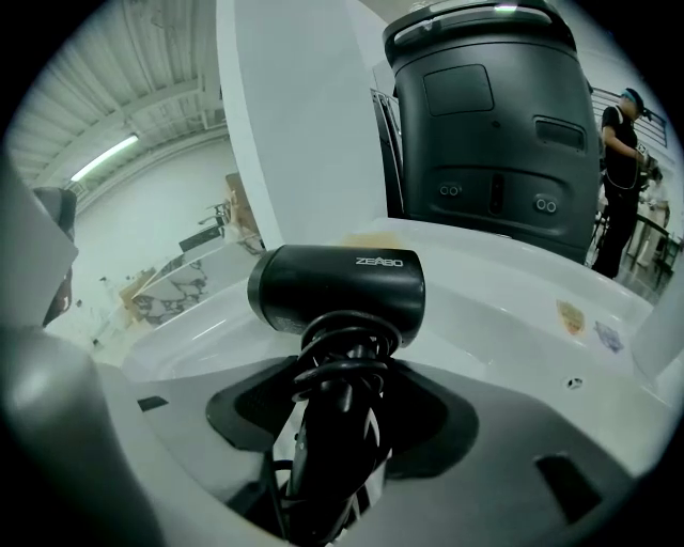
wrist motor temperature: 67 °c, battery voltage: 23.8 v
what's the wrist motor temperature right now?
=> 67 °c
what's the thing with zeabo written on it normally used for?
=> drying hair
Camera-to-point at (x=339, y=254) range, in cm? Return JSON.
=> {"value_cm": 10.7}
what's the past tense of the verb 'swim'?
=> swam
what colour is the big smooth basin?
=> the basin is white.
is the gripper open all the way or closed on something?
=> it's closed on something, with its fingers gripping a handle.
